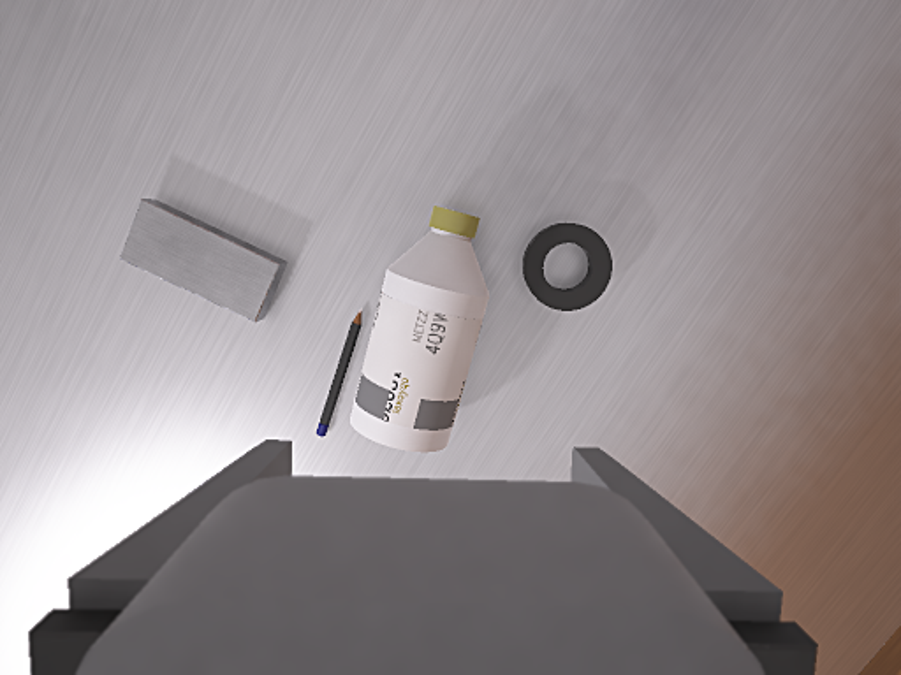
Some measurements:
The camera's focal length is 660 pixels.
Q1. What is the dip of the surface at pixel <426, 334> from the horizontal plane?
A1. 4 deg

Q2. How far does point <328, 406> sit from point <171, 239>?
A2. 15.3 cm

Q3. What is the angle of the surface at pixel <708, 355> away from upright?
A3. 90 deg

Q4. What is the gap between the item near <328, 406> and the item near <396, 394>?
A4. 2.0 cm

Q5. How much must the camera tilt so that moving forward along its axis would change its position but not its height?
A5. 79 deg

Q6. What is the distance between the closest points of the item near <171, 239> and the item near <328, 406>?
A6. 5.7 cm

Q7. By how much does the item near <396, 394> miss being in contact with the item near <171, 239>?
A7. 7.3 cm

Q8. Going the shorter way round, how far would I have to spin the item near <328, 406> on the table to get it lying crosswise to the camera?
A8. 71 deg

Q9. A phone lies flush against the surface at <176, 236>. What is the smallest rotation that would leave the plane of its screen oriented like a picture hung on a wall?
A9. 90 deg

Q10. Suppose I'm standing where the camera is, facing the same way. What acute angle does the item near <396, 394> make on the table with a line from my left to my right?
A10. 75 deg

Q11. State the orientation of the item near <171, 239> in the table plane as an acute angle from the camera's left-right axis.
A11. 25 deg

